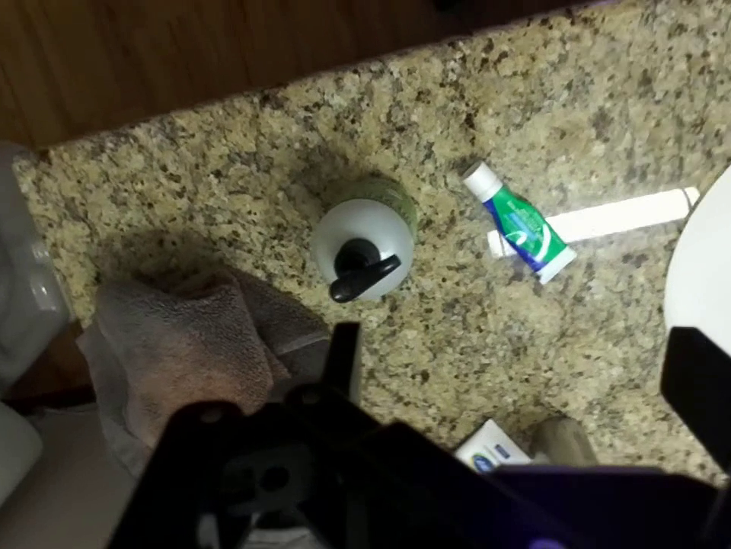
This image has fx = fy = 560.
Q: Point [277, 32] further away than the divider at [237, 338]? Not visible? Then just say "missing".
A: missing
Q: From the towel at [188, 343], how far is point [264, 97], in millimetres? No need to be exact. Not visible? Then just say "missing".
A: 201
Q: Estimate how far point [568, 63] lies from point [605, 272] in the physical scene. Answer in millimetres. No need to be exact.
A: 175
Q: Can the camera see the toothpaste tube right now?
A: Yes.
